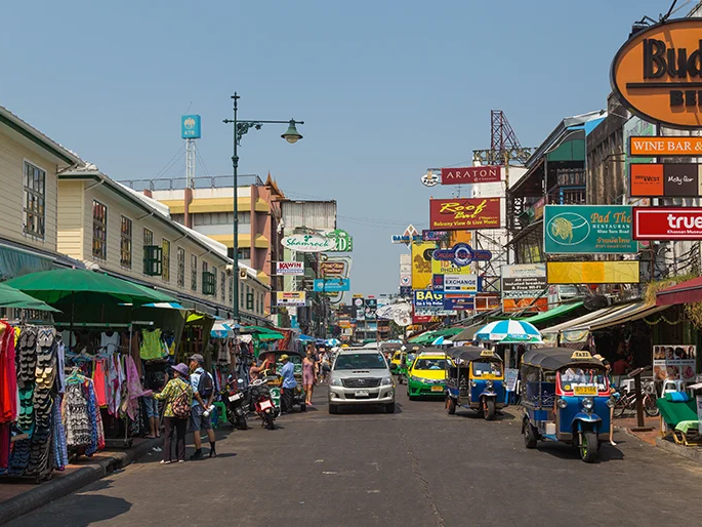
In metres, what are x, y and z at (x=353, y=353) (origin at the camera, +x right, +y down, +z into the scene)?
(0.07, 2.82, 28.17)

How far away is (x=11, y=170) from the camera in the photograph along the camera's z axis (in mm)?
20791

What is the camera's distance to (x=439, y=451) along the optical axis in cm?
1637

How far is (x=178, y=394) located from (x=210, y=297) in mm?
30806

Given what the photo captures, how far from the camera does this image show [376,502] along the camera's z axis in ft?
35.6

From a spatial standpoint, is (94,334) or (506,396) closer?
(94,334)

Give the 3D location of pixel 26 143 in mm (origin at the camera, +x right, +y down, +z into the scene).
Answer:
(-7615, -2823, 21147)

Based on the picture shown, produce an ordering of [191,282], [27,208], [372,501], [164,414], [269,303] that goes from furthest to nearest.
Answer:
[269,303] > [191,282] > [27,208] > [164,414] > [372,501]

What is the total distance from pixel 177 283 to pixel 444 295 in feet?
56.5

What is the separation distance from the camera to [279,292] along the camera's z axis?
62.4 metres

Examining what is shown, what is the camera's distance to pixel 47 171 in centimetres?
2313

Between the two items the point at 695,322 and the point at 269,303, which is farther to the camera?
the point at 269,303

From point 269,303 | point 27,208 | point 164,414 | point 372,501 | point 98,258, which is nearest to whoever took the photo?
point 372,501

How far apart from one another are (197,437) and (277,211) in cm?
5964

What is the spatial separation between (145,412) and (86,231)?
931 cm

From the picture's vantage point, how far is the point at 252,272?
58101 millimetres

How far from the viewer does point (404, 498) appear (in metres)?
11.1

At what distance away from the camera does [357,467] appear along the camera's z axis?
560 inches

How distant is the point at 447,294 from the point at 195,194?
96.3 feet

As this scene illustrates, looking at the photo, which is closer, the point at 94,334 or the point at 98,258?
the point at 94,334

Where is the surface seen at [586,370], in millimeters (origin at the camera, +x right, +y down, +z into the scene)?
(4132, 1878, 15667)

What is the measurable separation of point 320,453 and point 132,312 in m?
6.06

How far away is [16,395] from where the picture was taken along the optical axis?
11.1 meters
